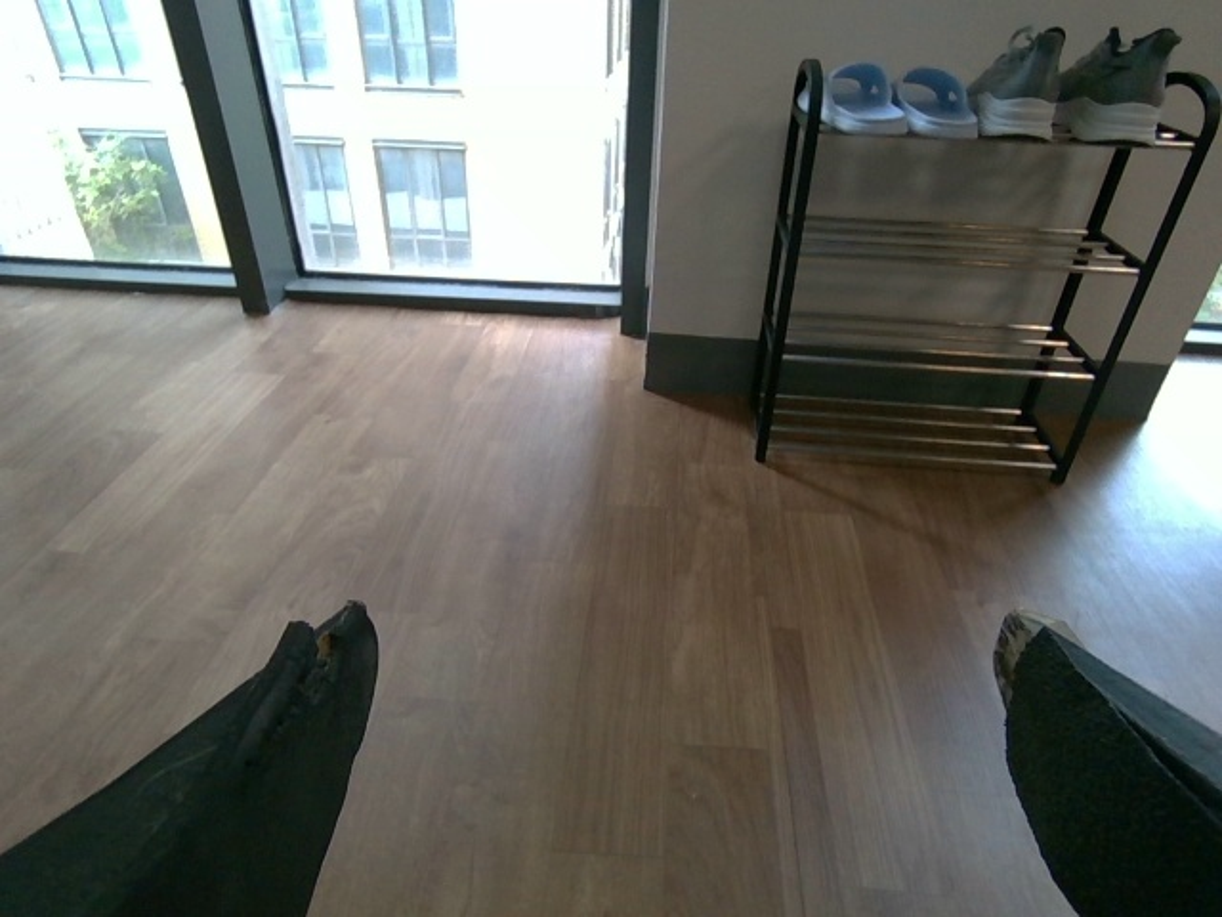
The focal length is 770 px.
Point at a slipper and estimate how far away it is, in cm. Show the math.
Position in the image: (930, 96)
Opposite edges: (896, 102), (967, 102)
Apparent size = 967 - 896 = 71 px
Real size ≈ 8.5 cm
Depth = focal length * real size / apparent size = 770 * 8.5 / 71 = 92.2 cm
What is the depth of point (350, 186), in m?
1.637
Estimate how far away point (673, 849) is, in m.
0.638
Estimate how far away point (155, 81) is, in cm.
156.3
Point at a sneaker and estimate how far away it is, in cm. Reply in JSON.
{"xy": [1012, 96], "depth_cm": 89.7}
